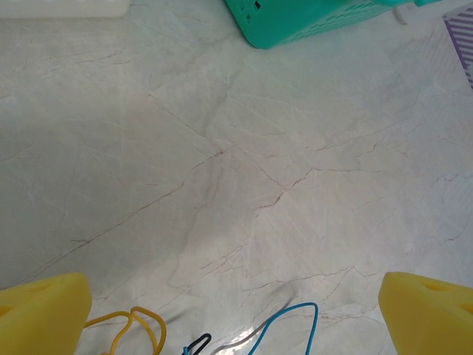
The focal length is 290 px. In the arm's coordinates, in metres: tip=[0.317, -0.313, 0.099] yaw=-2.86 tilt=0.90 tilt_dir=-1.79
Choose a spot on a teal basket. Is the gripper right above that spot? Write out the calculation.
Teal basket: at (270, 24)
Where the gripper would land: (159, 281)
Error right in the picture ≈ 0.053 m
Error up in the picture ≈ 0.166 m
Picture right, in the arm's axes = (cos(yaw), sin(yaw)) = (cos(-2.86), sin(-2.86)) = (-0.961, -0.278)
Picture up, in the arm's axes = (-sin(yaw), cos(yaw)) = (0.278, -0.961)
Move = error right · picture right + error up · picture up = 0.053 · (-0.961, -0.278) + 0.166 · (0.278, -0.961) = (-0.005, -0.174) m
New position = tip + move = (0.317, -0.313) + (-0.005, -0.174) = (0.312, -0.487) m
Length of the move = √((-0.005)² + (-0.174)²) = 0.174 m
Lined up (within 0.02 m)? 0.174 ≥ 0.02, so no
